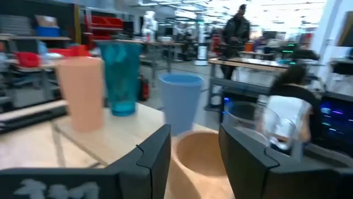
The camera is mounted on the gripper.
the wooden mug at (x=193, y=140) range from camera ... 220 millimetres
